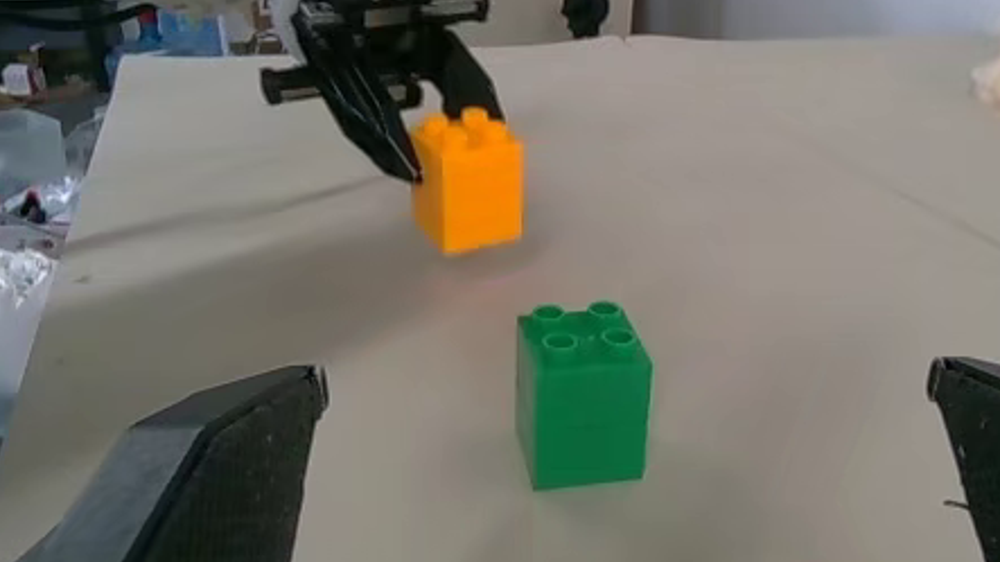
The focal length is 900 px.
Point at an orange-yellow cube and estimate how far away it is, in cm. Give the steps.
Position in the image: (472, 156)
Edge pixels: (468, 109), (468, 249)
Apparent size = 249 - 109 = 140 px
Real size ≈ 5.3 cm
Depth = focal length × real size / apparent size = 900 × 5.3 / 140 = 34.1 cm
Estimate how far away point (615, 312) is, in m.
0.250
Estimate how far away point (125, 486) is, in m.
0.069
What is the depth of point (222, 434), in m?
0.077
